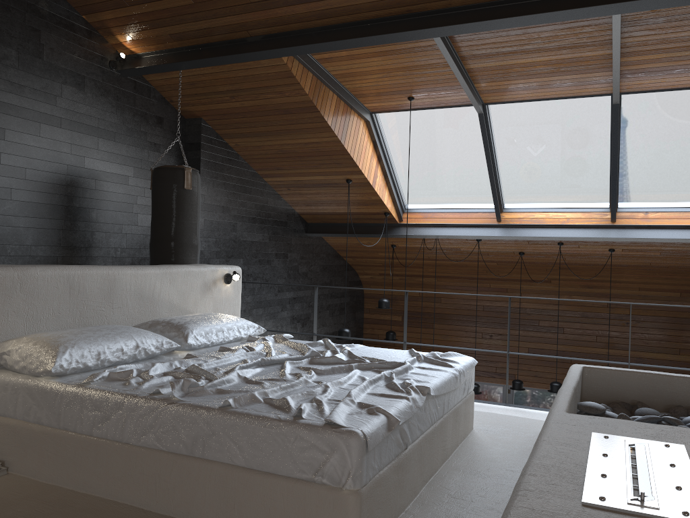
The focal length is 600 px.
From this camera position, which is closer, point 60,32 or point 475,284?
point 60,32

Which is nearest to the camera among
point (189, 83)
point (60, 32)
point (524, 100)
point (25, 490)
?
point (25, 490)

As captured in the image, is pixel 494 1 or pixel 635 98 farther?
pixel 635 98

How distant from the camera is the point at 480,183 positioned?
7392mm

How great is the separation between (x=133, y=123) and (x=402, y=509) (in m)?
4.65

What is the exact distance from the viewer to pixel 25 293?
302 centimetres

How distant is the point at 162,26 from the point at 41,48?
962 millimetres

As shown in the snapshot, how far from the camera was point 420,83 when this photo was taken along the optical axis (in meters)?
5.98

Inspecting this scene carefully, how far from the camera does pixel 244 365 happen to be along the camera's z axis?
9.59 ft

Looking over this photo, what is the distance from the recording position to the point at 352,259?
969cm

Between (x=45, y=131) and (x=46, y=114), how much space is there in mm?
135

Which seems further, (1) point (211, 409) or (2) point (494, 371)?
(2) point (494, 371)

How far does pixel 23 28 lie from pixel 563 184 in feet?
18.6

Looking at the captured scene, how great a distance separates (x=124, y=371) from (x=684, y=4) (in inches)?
151

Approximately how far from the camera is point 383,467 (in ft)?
7.16

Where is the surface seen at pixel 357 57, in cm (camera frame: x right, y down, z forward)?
(11, -184, 551)

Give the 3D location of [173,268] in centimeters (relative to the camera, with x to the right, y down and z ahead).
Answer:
(-116, 7, 404)

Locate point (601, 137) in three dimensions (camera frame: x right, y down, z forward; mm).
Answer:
(2738, -1286, 6381)

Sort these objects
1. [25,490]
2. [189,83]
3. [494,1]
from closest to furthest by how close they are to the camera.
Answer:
[25,490] < [494,1] < [189,83]

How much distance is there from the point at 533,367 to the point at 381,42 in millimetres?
6506

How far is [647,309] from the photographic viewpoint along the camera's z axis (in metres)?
8.71

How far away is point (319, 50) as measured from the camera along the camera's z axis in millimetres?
4705

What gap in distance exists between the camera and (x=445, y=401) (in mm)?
2944
